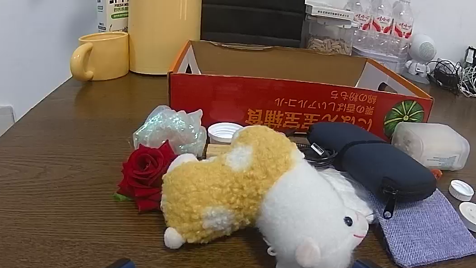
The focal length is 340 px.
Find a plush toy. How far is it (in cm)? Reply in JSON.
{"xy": [262, 183], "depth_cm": 21.0}
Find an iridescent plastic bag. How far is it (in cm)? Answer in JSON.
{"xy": [182, 128], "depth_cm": 27.7}
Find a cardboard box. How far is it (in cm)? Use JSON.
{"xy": [284, 89], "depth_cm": 35.7}
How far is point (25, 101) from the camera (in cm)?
83.4
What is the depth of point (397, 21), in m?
0.734
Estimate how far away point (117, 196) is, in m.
0.270
